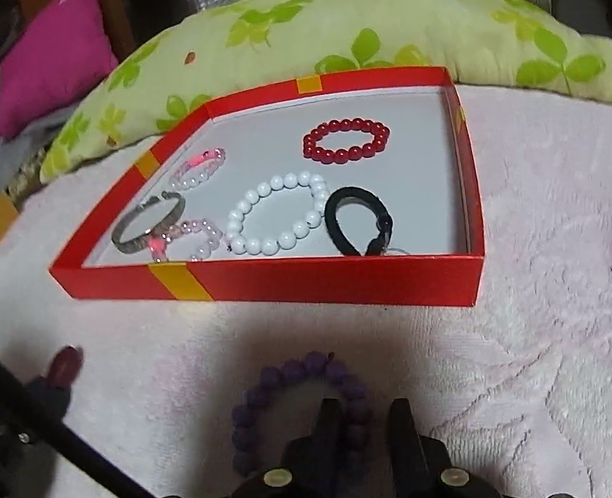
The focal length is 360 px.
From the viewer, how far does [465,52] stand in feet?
1.046

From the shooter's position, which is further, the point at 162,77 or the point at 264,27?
the point at 162,77

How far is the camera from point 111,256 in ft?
0.794

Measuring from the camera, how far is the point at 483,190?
199 mm

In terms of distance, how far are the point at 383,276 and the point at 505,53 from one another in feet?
1.094

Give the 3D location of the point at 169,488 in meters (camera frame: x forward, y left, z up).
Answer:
(0.113, 0.059, -0.091)

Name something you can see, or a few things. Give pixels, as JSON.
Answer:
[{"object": "black hair tie", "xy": [357, 222]}, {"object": "matte purple bracelet", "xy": [295, 406]}]

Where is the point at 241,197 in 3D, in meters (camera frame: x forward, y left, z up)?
(0.240, 0.044, 0.035)

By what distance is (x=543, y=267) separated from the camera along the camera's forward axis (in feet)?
0.483

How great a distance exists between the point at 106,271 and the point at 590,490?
24.7 centimetres

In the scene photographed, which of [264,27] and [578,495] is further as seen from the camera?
[264,27]

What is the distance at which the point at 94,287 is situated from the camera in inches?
7.99

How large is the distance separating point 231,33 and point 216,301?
1.252 ft

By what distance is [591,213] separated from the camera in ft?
0.554

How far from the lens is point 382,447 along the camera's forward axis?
10.7 centimetres

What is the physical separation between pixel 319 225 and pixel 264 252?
3.3cm

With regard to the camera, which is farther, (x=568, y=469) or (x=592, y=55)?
(x=592, y=55)

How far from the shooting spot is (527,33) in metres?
0.288
